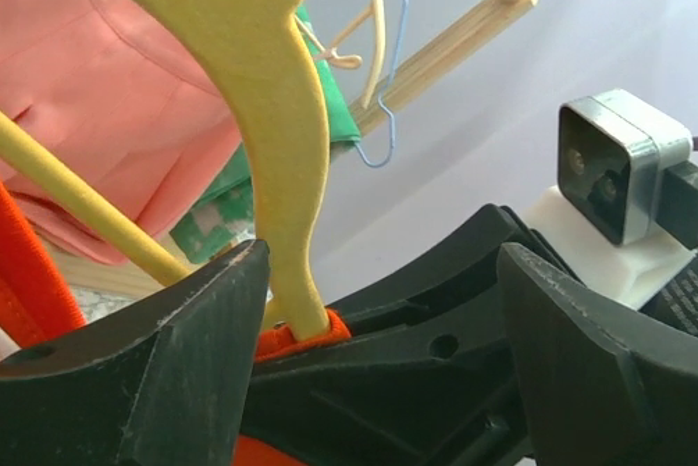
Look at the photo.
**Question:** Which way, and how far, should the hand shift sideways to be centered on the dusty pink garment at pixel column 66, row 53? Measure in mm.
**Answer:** 280 left

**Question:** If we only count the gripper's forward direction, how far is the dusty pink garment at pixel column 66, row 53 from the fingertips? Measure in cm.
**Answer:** 30.9

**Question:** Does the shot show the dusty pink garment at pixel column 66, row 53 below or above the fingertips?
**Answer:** above

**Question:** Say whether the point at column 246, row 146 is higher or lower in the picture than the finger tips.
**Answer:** higher

